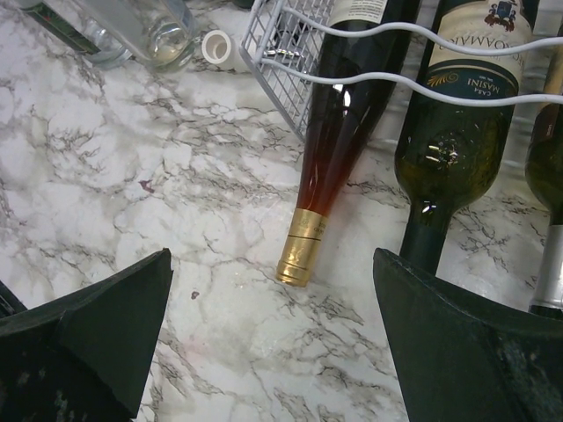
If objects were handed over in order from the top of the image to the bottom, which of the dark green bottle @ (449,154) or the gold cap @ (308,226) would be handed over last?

the gold cap

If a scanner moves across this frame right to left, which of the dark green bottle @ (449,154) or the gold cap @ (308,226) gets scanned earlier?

the dark green bottle

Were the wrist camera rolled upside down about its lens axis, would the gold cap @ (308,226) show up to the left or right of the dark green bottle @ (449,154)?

right

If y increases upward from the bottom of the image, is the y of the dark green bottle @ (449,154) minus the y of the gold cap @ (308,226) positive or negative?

positive

